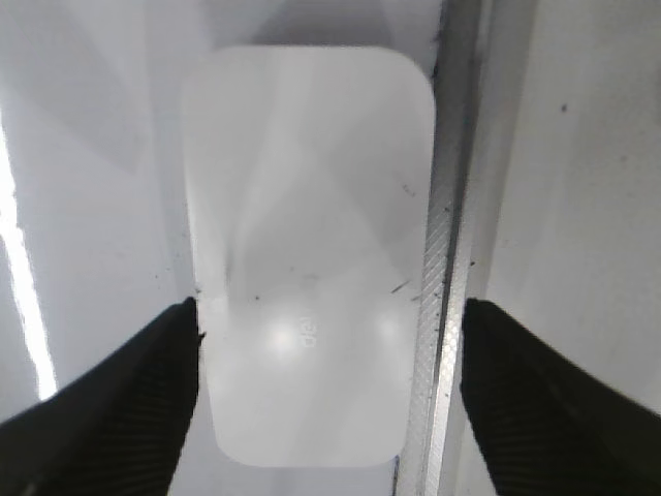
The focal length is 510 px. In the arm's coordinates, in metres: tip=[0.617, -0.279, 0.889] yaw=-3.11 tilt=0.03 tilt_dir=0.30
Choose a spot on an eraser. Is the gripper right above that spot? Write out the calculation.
Eraser: pixel (310, 280)
Spot straight below the gripper: (328, 299)
Error right in the picture ≈ -0.005 m
Error up in the picture ≈ 0.005 m
Picture right, in the arm's axes = (cos(yaw), sin(yaw)) = (cos(-3.11), sin(-3.11)) = (-1.000, -0.032)
Picture up, in the arm's axes = (-sin(yaw), cos(yaw)) = (0.032, -1.000)
Move = error right · picture right + error up · picture up = -0.005 · (-1.000, -0.032) + 0.005 · (0.032, -1.000) = (0.005, -0.005) m
Goal = tip + move = (0.617, -0.279) + (0.005, -0.005) = (0.622, -0.284) m
Length of the move = √(0.005² + (-0.005)²) = 0.007 m
Lined up (within 0.02 m)? 0.007 < 0.02, so yes
